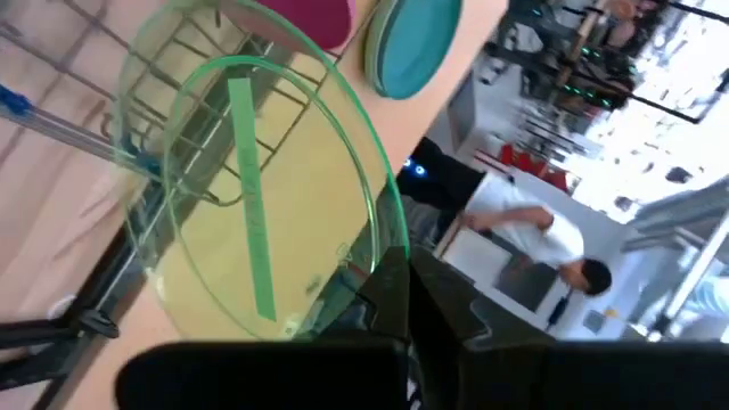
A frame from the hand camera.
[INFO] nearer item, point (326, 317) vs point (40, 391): point (326, 317)
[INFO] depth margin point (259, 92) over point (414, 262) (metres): 0.05
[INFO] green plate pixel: (262, 181)
